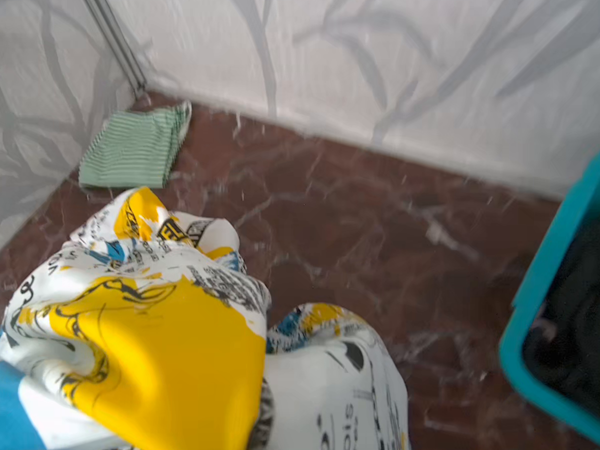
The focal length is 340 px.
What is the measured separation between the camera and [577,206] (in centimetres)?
38.2

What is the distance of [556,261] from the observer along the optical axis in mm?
356

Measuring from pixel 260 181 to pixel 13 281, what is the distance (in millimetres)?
489

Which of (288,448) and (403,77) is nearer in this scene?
(288,448)

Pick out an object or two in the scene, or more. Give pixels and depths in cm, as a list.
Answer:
- teal basket (560, 269): 36.2 cm

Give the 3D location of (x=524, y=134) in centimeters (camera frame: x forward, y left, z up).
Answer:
(51.0, -27.0, 10.5)

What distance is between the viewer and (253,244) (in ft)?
1.69

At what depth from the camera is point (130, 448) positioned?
78mm

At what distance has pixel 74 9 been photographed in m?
0.62

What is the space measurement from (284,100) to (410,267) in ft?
1.18

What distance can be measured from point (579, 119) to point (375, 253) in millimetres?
255

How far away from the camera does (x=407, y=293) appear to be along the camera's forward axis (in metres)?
0.46

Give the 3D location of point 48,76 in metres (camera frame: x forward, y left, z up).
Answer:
(0.611, 0.522, 0.293)

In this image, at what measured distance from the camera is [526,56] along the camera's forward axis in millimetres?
444

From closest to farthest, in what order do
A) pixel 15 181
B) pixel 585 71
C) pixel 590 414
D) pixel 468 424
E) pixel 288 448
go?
pixel 288 448 < pixel 590 414 < pixel 468 424 < pixel 585 71 < pixel 15 181

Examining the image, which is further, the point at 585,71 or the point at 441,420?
the point at 585,71

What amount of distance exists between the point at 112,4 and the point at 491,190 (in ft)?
2.52

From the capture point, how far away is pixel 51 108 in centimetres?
63.5
